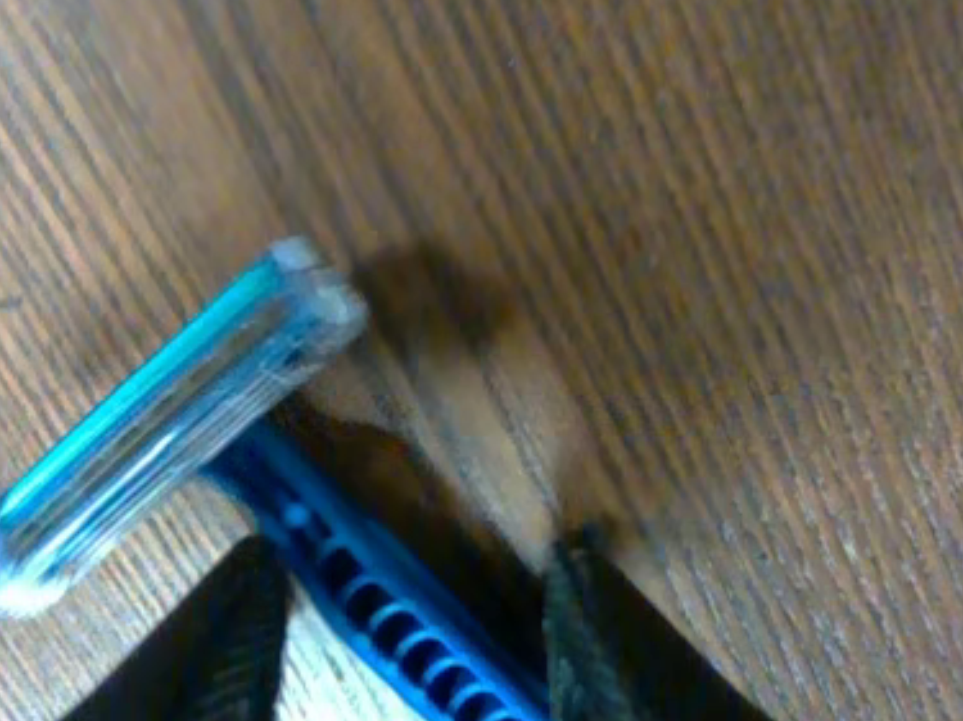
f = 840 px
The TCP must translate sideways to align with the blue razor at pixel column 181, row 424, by 0.023 metres left.
